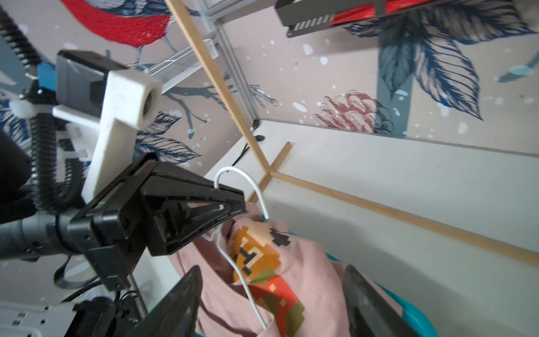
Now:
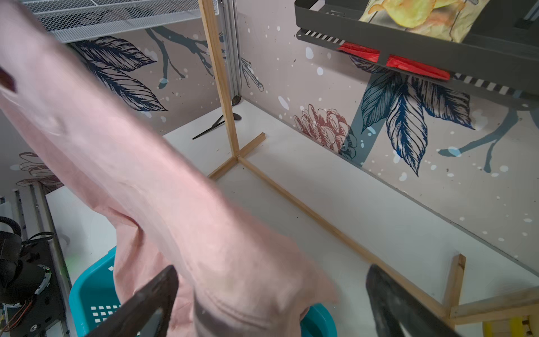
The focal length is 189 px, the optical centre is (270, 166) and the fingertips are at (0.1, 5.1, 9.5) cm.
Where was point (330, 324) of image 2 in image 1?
[425, 323]
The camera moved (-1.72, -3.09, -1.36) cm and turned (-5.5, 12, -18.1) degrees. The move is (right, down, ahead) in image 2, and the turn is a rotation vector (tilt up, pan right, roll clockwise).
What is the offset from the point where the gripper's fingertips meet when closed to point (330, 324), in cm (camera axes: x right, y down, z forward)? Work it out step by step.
Same point in image 1: (425, 323)
Lens distortion: small, but non-square pixels can throw off triangulation
Depth by eye ~ 27.4 cm
Right of the camera ~ 8.7 cm
Down from the camera ~ 21.4 cm
Offset = (right, down, depth) - fingertips = (8.7, 21.4, 27.4) - (0.1, 5.1, 9.5) = (8.6, 16.3, 17.9) cm
Between the fingers? no
